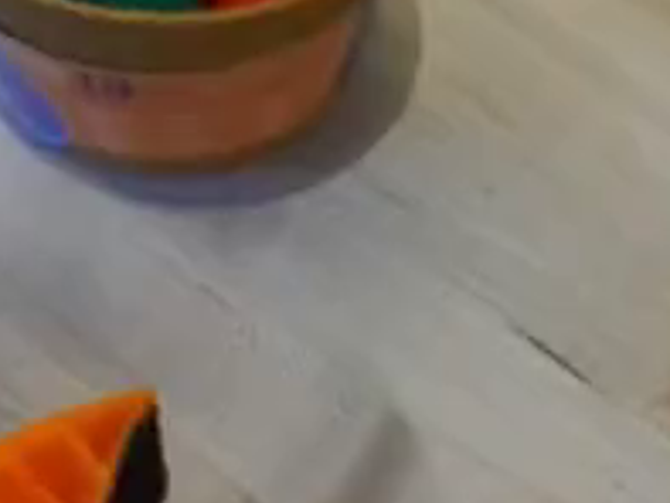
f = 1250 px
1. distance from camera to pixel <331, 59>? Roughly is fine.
35 centimeters.
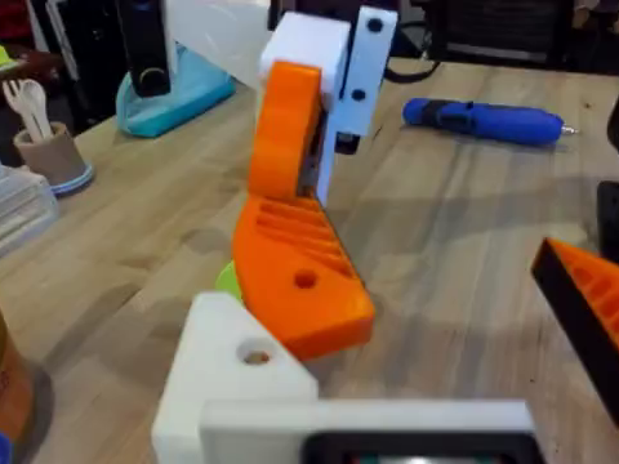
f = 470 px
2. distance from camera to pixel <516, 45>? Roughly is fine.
159 centimeters.
